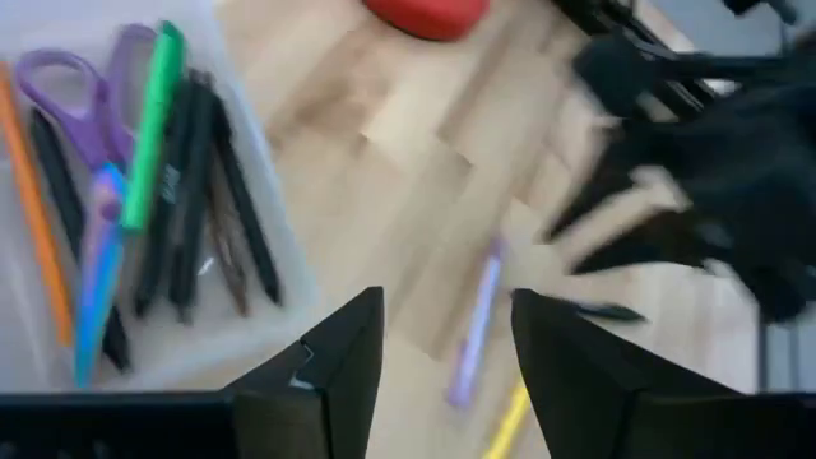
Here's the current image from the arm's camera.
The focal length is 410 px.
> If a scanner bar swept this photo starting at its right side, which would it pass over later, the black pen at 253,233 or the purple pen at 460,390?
the black pen
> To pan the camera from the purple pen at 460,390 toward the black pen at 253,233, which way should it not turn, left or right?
right
